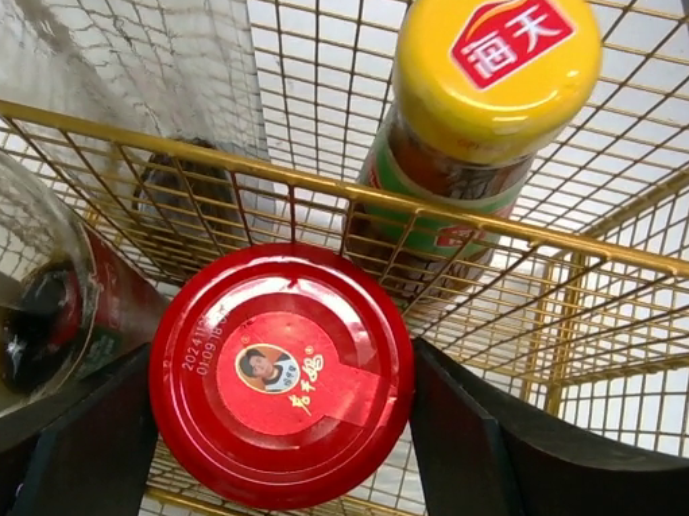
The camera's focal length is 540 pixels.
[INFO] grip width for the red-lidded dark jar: 0.063 m
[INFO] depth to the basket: 0.106 m
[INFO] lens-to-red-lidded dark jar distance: 0.128 m
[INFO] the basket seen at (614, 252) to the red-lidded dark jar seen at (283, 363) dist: 0.075 m
